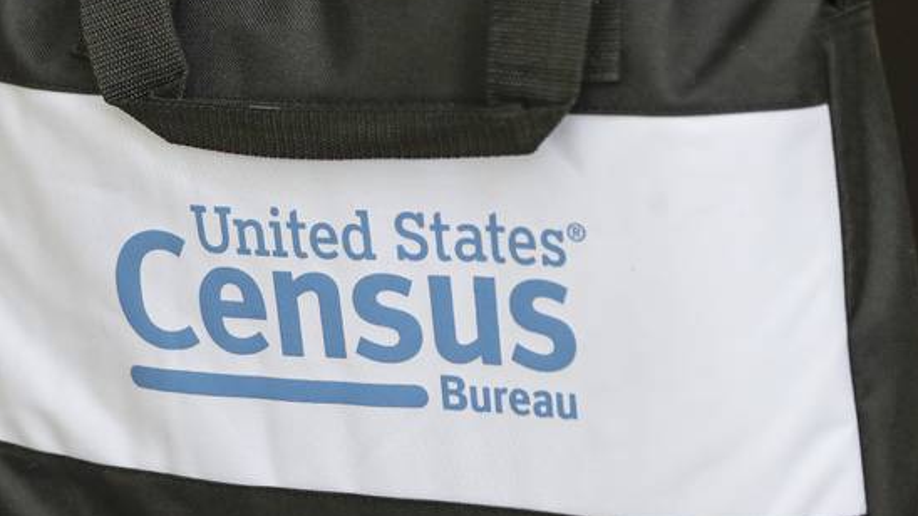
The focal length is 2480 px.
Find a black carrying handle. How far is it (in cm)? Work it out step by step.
Location: (520, 59)
Edge pixels: (92, 69), (615, 49)
Size in the image = √((615 − 92)² + (69 − 49)²) = 523 px
Physical size ≈ 19.9 cm
Depth = focal length × physical size / size in the image = 2480 × 19.9 / 523 = 94.4 cm
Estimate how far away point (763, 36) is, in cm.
92.3
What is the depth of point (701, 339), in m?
0.93
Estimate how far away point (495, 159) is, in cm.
94.5
